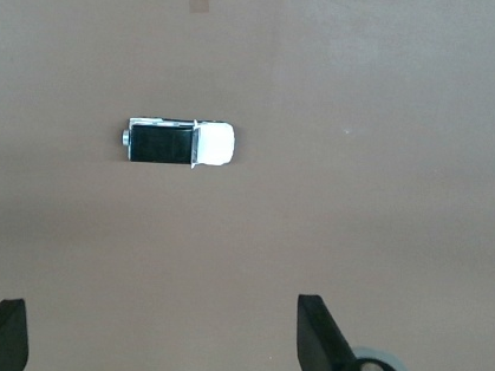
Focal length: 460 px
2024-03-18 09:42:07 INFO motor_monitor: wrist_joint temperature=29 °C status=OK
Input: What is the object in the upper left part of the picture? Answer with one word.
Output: Car
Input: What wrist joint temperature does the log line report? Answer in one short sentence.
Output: The log reports a wrist joint temperature of 29 °C.
Input: Determine if the end effector, advanced 230 mm along its pointing direction, would still be short of the white jeep toy located at (178, 142). (Y/N)
Output: Y
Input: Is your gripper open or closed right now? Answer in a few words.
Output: It is open.
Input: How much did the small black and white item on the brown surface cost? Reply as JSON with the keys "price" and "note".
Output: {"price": null, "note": "The photo doesn't show what it cost, so I can't tell."}
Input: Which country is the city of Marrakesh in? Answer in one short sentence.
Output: Marrakesh is in Morocco.
